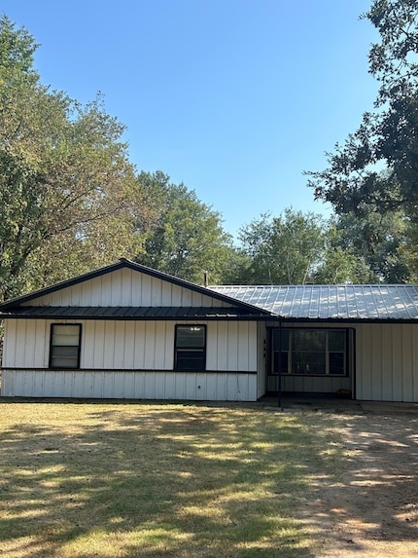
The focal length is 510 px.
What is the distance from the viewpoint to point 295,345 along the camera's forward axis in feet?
50.9

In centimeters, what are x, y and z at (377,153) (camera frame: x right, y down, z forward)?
(405, -301, 1207)

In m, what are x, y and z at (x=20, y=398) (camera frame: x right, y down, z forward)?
(-4.96, 3.18, 13.91)

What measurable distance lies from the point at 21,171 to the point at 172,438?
1437cm

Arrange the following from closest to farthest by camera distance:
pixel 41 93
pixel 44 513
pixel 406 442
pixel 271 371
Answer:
pixel 44 513 → pixel 406 442 → pixel 271 371 → pixel 41 93

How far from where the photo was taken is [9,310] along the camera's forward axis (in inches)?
566

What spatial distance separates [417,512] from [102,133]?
980 inches

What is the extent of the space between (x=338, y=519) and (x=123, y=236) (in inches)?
786

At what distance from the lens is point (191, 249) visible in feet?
133

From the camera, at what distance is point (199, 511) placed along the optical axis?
15.9ft

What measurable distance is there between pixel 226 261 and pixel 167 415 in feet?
103

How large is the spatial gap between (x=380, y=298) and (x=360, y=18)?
7438mm

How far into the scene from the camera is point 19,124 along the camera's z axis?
21.5 m

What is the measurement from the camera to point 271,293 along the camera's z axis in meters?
16.2

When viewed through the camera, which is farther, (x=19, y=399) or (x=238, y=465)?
(x=19, y=399)

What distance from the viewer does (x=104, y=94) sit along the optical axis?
88.2ft

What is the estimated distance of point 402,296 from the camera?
14.8m

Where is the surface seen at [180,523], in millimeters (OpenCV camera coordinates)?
(-252, 2185, 4550)

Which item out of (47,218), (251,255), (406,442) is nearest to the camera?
(406,442)

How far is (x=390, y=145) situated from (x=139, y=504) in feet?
31.3

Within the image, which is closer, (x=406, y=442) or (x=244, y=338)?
(x=406, y=442)

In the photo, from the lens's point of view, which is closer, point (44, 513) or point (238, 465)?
point (44, 513)

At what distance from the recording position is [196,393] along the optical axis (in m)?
13.4
